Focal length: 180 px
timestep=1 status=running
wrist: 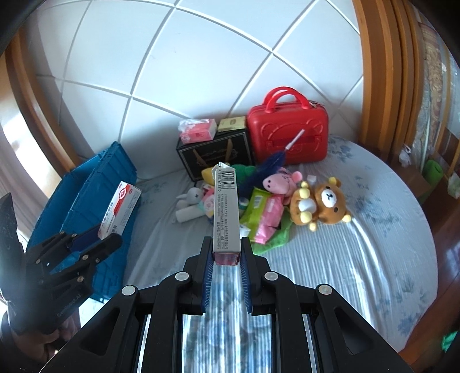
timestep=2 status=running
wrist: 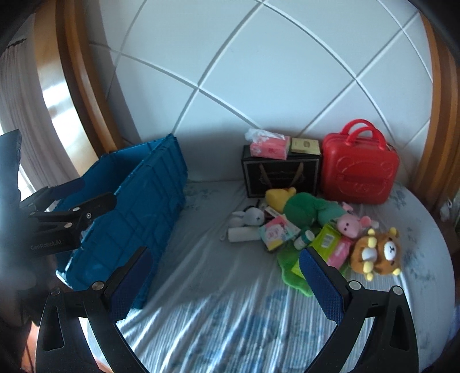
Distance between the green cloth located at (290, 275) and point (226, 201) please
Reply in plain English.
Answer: The segment joining the green cloth located at (290, 275) and point (226, 201) has a length of 15.5 in.
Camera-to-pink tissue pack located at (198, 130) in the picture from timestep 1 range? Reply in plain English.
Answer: Looking through the camera, the pink tissue pack located at (198, 130) in the picture from timestep 1 is about 22.9 in away.
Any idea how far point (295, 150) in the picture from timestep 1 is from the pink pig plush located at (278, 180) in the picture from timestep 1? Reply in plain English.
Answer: Between point (295, 150) in the picture from timestep 1 and the pink pig plush located at (278, 180) in the picture from timestep 1, the distance is 8.4 in.
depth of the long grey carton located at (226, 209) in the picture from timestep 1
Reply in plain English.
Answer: The long grey carton located at (226, 209) in the picture from timestep 1 lies at roughly 4.7 in from the camera.
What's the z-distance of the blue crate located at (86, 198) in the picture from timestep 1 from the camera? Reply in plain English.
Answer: Along the camera's viewing axis, the blue crate located at (86, 198) in the picture from timestep 1 is 15.6 in out.
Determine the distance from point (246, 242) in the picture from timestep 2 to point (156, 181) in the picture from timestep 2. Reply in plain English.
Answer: A straight line from point (246, 242) in the picture from timestep 2 to point (156, 181) in the picture from timestep 2 would be 13.1 in long.
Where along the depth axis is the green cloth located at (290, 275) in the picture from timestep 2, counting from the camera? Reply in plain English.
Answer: Looking through the camera, the green cloth located at (290, 275) in the picture from timestep 2 is about 16.6 in away.
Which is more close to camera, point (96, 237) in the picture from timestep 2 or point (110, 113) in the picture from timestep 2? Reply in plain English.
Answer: Of point (110, 113) in the picture from timestep 2 and point (96, 237) in the picture from timestep 2, the one nearer the lens is point (96, 237) in the picture from timestep 2.
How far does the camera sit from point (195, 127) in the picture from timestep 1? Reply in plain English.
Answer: Point (195, 127) in the picture from timestep 1 appears at a camera distance of 23.3 in.
